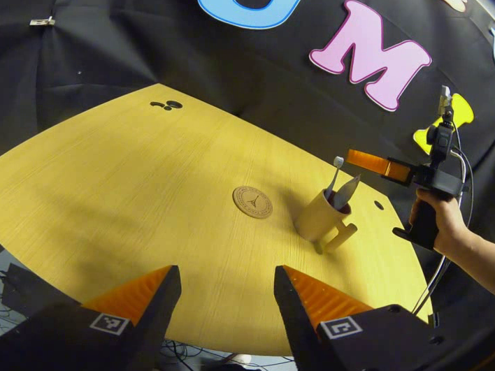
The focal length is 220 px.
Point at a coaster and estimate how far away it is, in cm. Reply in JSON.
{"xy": [252, 202], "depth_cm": 44.4}
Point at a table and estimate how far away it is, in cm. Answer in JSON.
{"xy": [99, 195], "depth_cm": 29.5}
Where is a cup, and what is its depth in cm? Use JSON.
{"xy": [318, 219], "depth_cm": 40.0}
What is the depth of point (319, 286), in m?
0.11
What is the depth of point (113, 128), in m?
0.43
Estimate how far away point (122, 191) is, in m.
0.32
